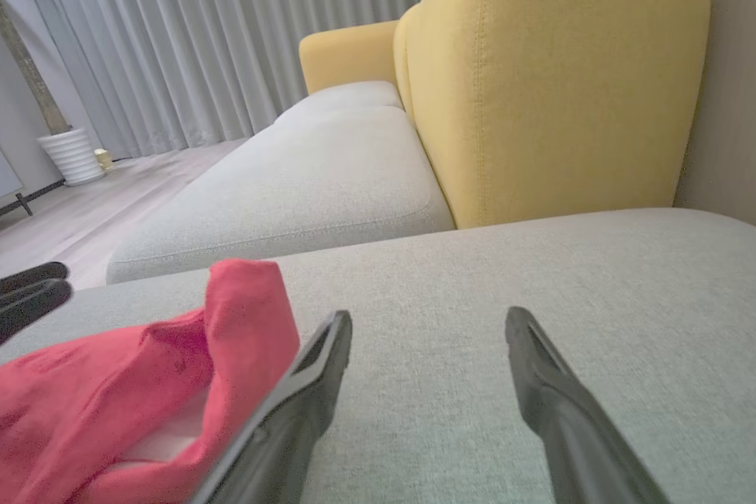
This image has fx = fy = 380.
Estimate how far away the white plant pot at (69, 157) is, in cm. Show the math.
Physical span ≈ 27.3 cm
Endpoints: (56, 164), (91, 147)
Span in pixels = √((91 − 56)² + (164 − 147)²) = 39 px
Distance = focal length × physical span ÷ span in pixels = 380 × 27.3 ÷ 39 = 266.0 cm
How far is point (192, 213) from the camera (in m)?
0.626
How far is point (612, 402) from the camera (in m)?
0.198
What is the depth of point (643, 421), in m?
0.187
